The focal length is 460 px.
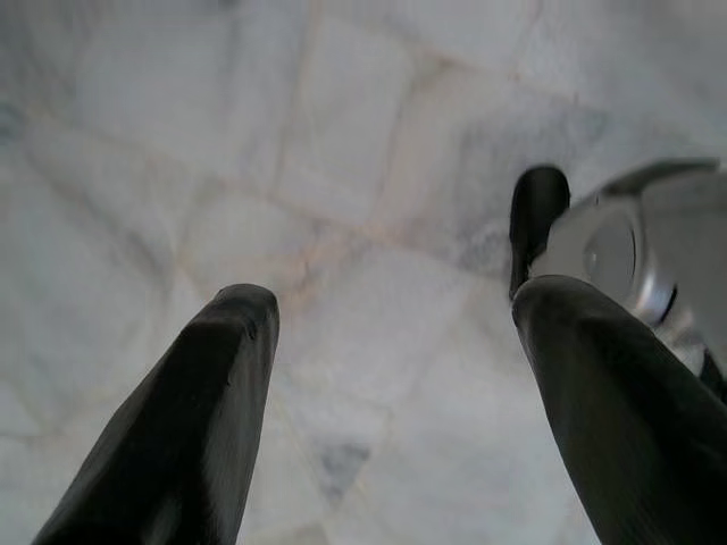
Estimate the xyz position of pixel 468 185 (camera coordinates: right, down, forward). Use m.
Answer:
(0.131, -0.115, 0.616)

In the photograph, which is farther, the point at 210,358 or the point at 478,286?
the point at 478,286

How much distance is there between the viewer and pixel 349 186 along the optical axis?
0.641 metres

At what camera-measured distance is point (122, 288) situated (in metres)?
0.730

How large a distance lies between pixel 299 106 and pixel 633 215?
1.644 feet

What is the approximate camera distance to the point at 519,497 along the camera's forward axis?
0.654 metres

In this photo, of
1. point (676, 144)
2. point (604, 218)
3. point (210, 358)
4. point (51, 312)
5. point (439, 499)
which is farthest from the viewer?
point (51, 312)

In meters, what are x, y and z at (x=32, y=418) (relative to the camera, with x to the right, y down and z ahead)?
(-0.619, 0.269, 0.837)

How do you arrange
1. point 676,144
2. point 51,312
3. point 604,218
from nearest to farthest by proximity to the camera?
point 604,218 < point 676,144 < point 51,312

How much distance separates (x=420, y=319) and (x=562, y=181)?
260 millimetres

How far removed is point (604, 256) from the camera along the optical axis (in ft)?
0.871

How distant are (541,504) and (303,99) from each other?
0.659m

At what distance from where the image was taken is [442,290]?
25.02 inches

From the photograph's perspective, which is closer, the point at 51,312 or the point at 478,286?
the point at 478,286

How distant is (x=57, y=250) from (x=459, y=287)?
659 mm

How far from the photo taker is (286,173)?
0.654 meters

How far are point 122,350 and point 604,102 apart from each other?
2.626 feet

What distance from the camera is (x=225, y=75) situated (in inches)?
25.50

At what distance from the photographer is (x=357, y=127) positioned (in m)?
0.627

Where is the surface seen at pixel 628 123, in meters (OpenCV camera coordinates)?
(0.324, -0.187, 0.576)

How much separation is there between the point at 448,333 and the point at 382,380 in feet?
0.387

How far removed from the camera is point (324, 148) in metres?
0.639

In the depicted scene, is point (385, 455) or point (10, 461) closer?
point (385, 455)
